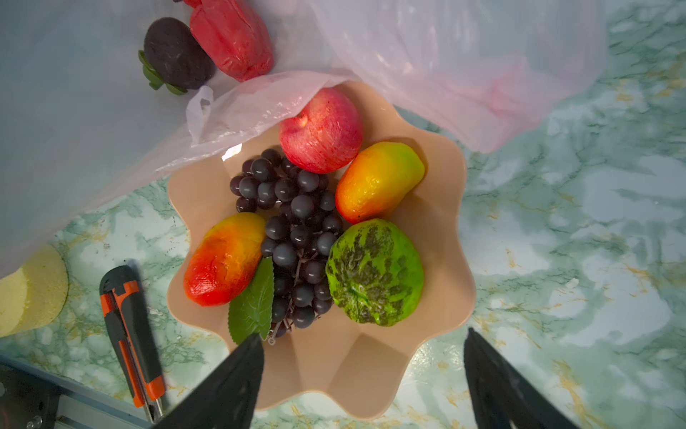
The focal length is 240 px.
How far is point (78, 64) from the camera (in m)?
0.315
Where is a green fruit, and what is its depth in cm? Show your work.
Position in the image: (374, 272)
Edges: (329, 287), (421, 262)
Apparent size = √((421 − 329)² + (287 − 262)²) = 95 px
Physical size ≈ 6.6 cm
Distance = focal length × physical size ÷ apparent size = 240 × 6.6 ÷ 95 = 16.7 cm
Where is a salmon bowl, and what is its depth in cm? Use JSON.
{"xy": [371, 371], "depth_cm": 18.3}
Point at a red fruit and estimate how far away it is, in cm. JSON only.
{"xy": [231, 37], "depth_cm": 22.3}
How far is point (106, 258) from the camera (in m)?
0.291
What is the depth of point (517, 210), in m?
0.218
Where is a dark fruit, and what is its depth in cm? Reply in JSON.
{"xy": [178, 54], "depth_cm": 23.8}
